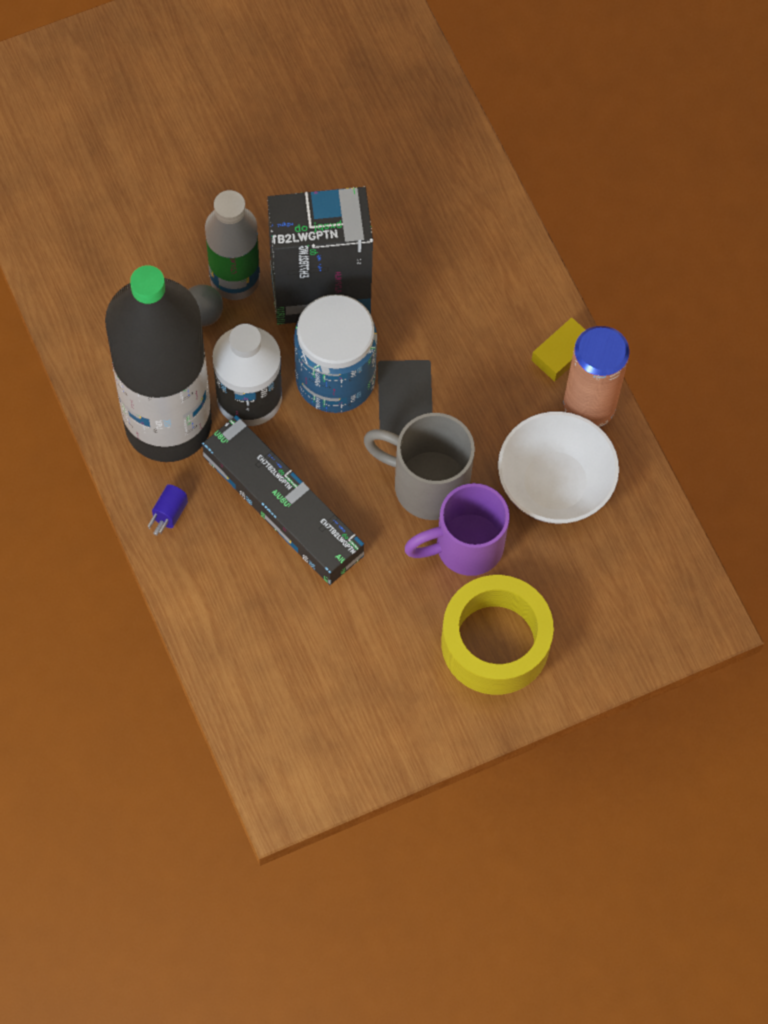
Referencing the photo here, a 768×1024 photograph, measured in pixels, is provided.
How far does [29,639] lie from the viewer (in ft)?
10.45

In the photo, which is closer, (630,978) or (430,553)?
(430,553)

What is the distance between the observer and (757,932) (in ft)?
10.06

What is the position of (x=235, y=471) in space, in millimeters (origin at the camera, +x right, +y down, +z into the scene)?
(-146, -40, 2500)

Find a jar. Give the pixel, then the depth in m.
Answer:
[335,353], 2.461 m

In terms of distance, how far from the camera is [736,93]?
350.0 centimetres

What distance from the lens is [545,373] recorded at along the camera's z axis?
2.59 m

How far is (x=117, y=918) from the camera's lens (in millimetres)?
3057

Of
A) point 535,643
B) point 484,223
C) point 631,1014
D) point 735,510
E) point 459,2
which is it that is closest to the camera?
point 535,643

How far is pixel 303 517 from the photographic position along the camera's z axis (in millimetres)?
2484

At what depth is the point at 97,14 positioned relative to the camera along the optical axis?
273.5cm

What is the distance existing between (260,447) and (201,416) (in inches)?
2.66

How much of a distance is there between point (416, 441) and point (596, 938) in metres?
0.83

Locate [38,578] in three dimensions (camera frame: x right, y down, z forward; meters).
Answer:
(-0.436, 0.084, 3.217)

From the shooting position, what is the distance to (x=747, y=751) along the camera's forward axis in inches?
123.99

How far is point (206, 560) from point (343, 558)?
14.0 cm

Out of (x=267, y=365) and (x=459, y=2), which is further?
(x=459, y=2)

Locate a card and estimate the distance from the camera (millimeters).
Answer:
(403,392), 2575 millimeters

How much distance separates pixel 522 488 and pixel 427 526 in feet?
0.34
